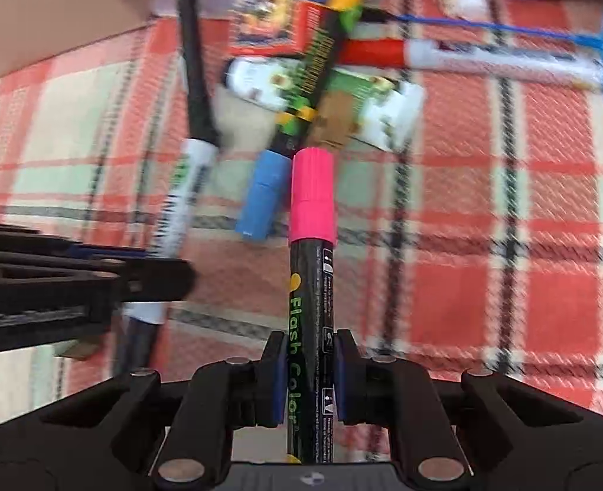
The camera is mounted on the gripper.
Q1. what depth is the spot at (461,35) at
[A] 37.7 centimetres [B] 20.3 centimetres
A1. [B] 20.3 centimetres

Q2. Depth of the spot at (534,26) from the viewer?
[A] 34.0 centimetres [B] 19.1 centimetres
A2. [B] 19.1 centimetres

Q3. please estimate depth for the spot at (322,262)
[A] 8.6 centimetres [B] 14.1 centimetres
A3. [B] 14.1 centimetres

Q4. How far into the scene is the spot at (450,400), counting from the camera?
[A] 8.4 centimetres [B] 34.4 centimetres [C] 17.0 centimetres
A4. [A] 8.4 centimetres

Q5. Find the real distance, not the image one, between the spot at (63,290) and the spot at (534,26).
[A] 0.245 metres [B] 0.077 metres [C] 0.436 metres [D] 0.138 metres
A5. [A] 0.245 metres

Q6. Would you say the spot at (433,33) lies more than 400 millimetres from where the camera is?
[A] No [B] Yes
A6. [A] No

